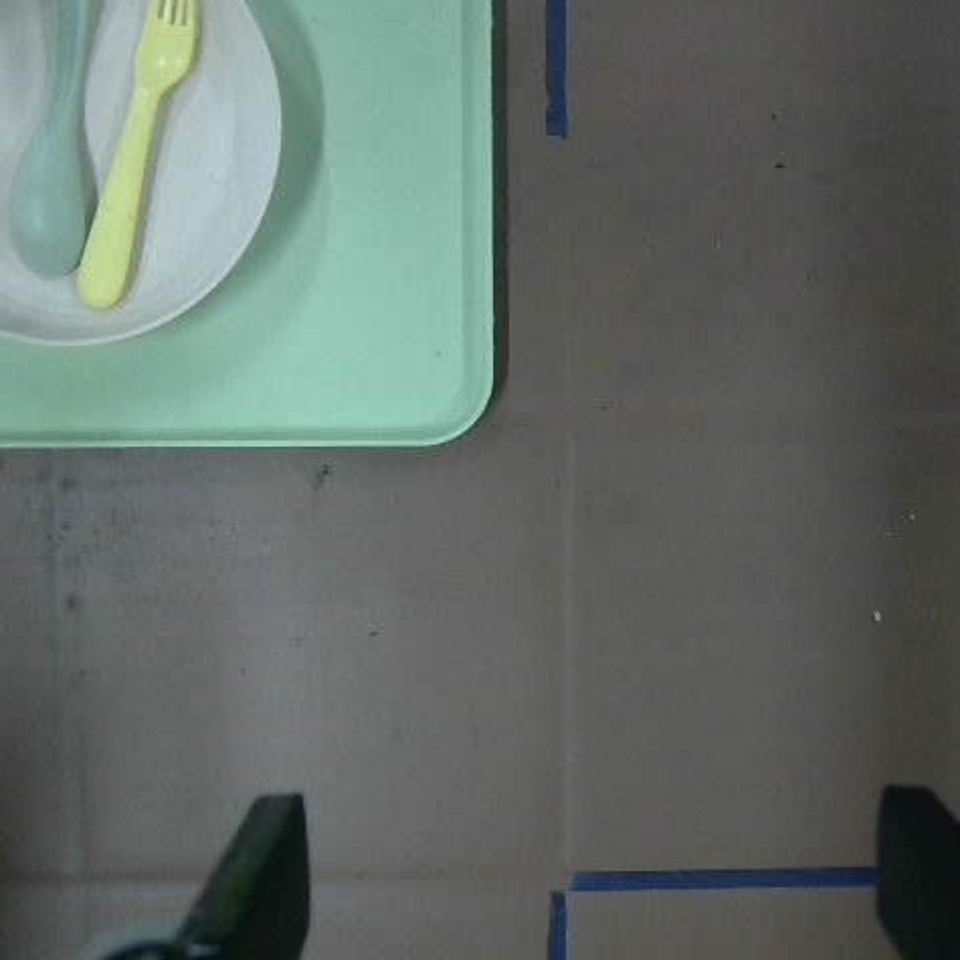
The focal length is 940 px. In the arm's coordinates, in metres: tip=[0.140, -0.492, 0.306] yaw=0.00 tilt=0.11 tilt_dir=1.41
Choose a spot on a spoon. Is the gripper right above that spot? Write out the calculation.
Spoon: at (53, 193)
Spot straight below the gripper: (534, 590)
Gap right in the picture ≈ -0.223 m
Gap up in the picture ≈ 0.193 m
Picture right, in the arm's axes = (cos(yaw), sin(yaw)) = (cos(0.00), sin(0.00)) = (1.000, 0.000)
Picture up, in the arm's axes = (-sin(yaw), cos(yaw)) = (0.000, 1.000)
Move = gap right × picture right + gap up × picture up = -0.223 × (1.000, 0.000) + 0.193 × (0.000, 1.000) = (-0.223, 0.193) m
Target = tip + move = (0.140, -0.492) + (-0.223, 0.193) = (-0.083, -0.299) m
Length of the move = √((-0.223)² + 0.193²) = 0.295 m
Lined up (within 0.02 m)? 0.295 ≥ 0.02, so no
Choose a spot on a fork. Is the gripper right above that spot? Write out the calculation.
Fork: at (164, 51)
Spot straight below the gripper: (534, 590)
Gap right in the picture ≈ -0.167 m
Gap up in the picture ≈ 0.256 m
Picture right, in the arm's axes = (cos(yaw), sin(yaw)) = (cos(0.00), sin(0.00)) = (1.000, 0.000)
Picture up, in the arm's axes = (-sin(yaw), cos(yaw)) = (0.000, 1.000)
Move = gap right × picture right + gap up × picture up = -0.167 × (1.000, 0.000) + 0.256 × (0.000, 1.000) = (-0.167, 0.256) m
Target = tip + move = (0.140, -0.492) + (-0.167, 0.256) = (-0.027, -0.236) m
Length of the move = √((-0.167)² + 0.256²) = 0.306 m
Lined up (within 0.02 m)? 0.306 ≥ 0.02, so no
